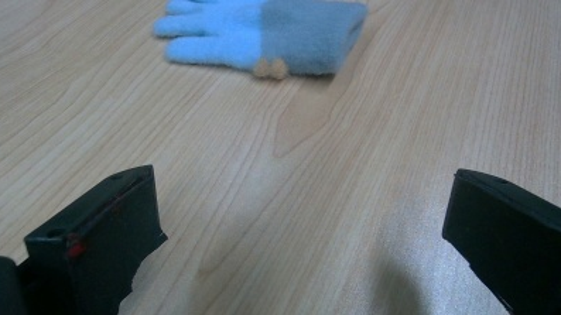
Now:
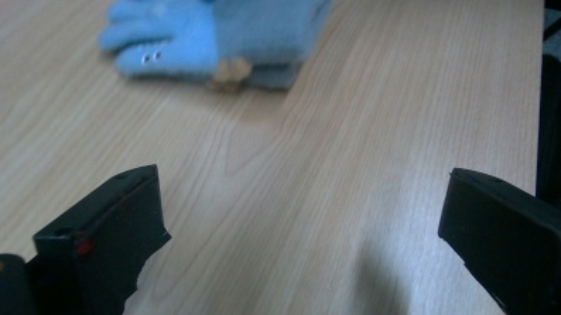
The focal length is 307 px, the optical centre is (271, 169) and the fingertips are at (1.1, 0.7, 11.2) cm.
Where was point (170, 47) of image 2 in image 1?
[217, 42]
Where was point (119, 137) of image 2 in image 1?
[167, 118]
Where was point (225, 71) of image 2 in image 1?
[265, 69]
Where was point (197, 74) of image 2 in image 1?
[240, 67]
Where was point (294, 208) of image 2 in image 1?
[345, 192]
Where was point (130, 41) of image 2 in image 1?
[180, 34]
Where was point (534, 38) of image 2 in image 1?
out of view
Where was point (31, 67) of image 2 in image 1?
[85, 54]
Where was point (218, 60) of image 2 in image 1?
[260, 59]
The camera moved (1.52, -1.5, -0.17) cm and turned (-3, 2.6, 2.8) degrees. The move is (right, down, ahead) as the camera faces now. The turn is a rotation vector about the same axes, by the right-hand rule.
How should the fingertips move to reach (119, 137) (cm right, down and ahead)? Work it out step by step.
In image 1: (167, 118)
Lens distortion: small
Without the rotation = (167, 118) rotated by (3, -2.6, -2.8) degrees = (147, 106)
Parallax in y = 106 − 137 = -31 px
Pixels from centre = 106 − 169 = -63 px
Depth = (focal length × move down − pixels from centre × move ahead) / parallax = (307 × (-1.5) − (-63) × (-0.17)) / (-31) = (-460.5 − 10.71) / (-31) = -471.21 / (-31) = 15.2 cm
Right of the camera = (x − centre x) × depth / focal length = (119 − 271) × 15.2 / 307 = -7.5 cm
Down from the camera = (y − centre y) × depth / focal length = (137 − 169) × 15.2 / 307 = -1.6 cm
From the fingertips = (right, down, depth) − fingertips = (-7.5, -1.6, 15.2) − (1.1, 0.7, 11.2) = (-8.6, -2.3, 4.0) cm
Between the fingers? no
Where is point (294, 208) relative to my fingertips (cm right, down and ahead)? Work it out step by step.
In image 1: (345, 192)
Lens distortion: small
Without the rotation = (345, 192) rotated by (3, -2.6, -2.8) degrees = (331, 172)
Parallax in x = 331 − 294 = 37 px
Pixels from centre = 331 − 271 = 60 px
Depth = (focal length × move right − pixels from centre × move ahead) / parallax = (307 × 1.52 − 60 × (-0.17)) / 37 = (466.64 − (-10.2)) / 37 = 476.84 / 37 = 12.9 cm
Right of the camera = (x − centre x) × depth / focal length = (294 − 271) × 12.9 / 307 = 1.0 cm
Down from the camera = (y − centre y) × depth / focal length = (208 − 169) × 12.9 / 307 = 1.6 cm
From the fingertips = (right, down, depth) − fingertips = (1.0, 1.6, 12.9) − (1.1, 0.7, 11.2) = (-0.1, 0.9, 1.7) cm
Between the fingers? maybe
